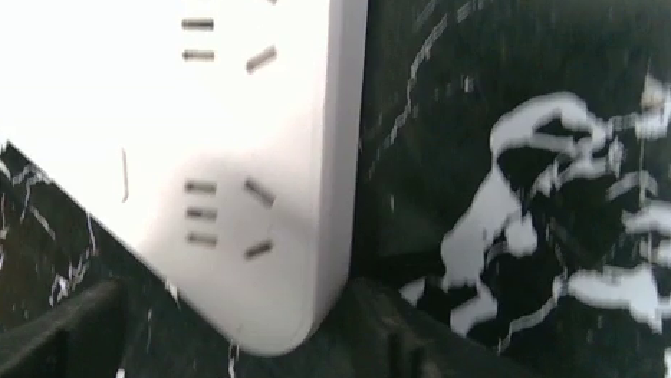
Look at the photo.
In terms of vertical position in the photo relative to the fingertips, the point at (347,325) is further down.
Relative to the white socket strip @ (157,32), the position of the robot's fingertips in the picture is lower.
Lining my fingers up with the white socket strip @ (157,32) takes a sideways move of 1.5 cm left.
